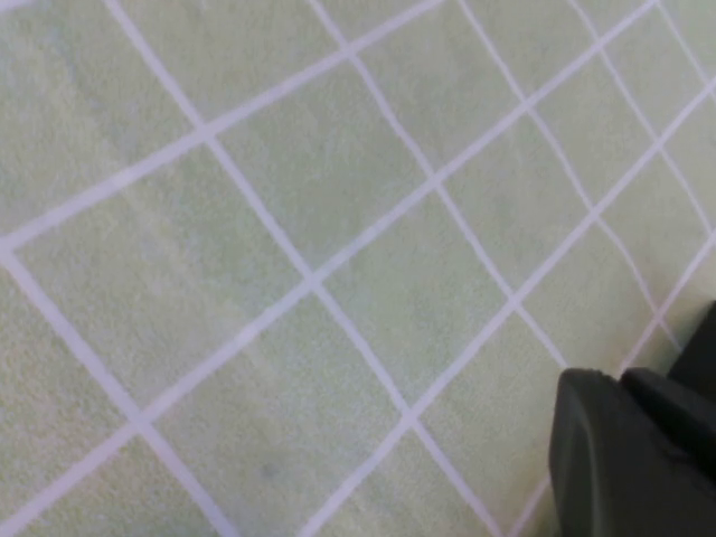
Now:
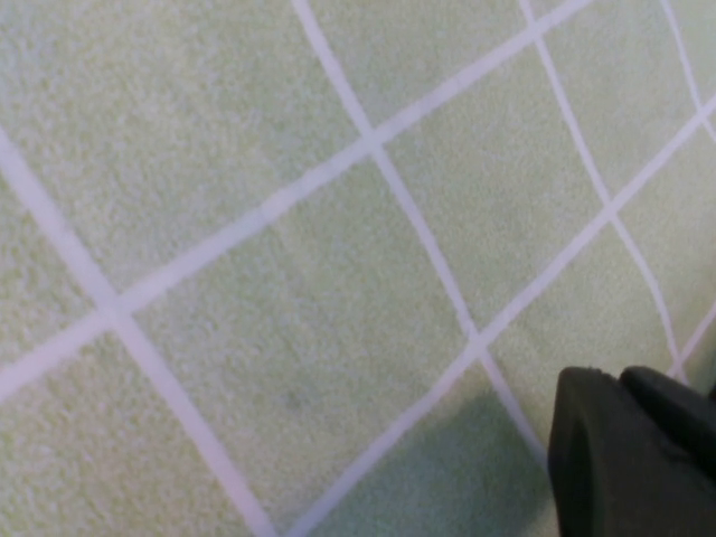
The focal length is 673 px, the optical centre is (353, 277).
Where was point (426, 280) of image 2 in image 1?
[363, 374]
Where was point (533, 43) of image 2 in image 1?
[434, 189]
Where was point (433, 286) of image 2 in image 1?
[369, 378]
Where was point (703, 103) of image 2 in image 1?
[594, 204]
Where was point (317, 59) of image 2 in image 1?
[267, 233]
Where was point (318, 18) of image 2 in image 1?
[266, 205]
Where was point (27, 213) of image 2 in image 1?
[82, 365]
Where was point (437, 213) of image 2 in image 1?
[368, 324]
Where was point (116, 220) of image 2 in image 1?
[138, 362]
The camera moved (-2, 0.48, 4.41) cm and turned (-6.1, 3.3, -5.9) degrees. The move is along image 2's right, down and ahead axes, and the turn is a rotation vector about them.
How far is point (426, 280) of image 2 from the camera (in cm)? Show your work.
Same point in image 1: (363, 374)
Lens distortion: small
Without the rotation = (363, 374) rotated by (6.1, -3.3, 5.9) degrees = (318, 300)
Parallax in x = 318 - 426 = -108 px
Pixels from centre = 318 - 353 = -35 px
Depth = (focal length * move right - pixels from centre * move ahead) / parallax = (673 * (-2) - (-35) * 4.41) / (-108) = (-1346 - (-154.35)) / (-108) = -1191.65 / (-108) = 11.0 cm
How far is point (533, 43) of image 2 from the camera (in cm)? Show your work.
Same point in image 1: (434, 189)
Lens distortion: small
Without the rotation = (434, 189) rotated by (6.1, -3.3, 5.9) degrees = (409, 123)
Parallax in x = 409 - 533 = -124 px
Pixels from centre = 409 - 353 = 56 px
Depth = (focal length * move right - pixels from centre * move ahead) / parallax = (673 * (-2) - 56 * 4.41) / (-124) = (-1346 - 246.96) / (-124) = -1592.96 / (-124) = 12.8 cm
